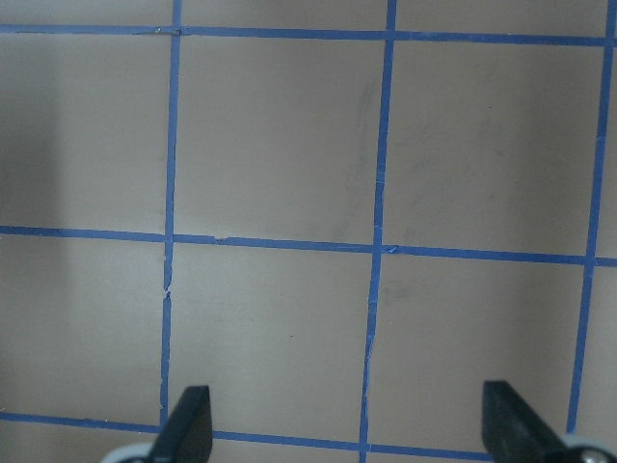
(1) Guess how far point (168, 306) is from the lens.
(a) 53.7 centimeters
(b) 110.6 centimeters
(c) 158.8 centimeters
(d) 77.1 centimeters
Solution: a
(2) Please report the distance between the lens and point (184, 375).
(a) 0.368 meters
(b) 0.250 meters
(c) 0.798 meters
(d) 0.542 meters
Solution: d
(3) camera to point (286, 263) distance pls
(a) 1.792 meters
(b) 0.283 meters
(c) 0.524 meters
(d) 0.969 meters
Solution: c
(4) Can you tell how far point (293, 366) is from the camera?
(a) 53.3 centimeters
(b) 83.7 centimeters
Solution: a
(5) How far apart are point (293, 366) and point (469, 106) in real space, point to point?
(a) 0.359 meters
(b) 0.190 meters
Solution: a
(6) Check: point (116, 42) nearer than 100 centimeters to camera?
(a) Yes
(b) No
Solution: a
